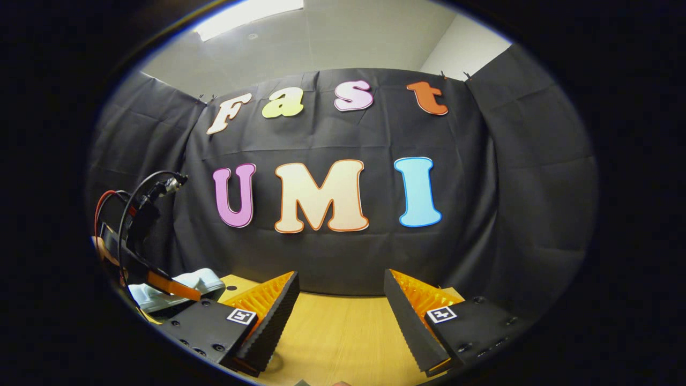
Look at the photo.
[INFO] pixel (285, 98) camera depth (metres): 0.739
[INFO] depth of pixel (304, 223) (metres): 0.657
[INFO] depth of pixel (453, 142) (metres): 0.624
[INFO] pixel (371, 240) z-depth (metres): 0.634
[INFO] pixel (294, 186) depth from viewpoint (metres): 0.667
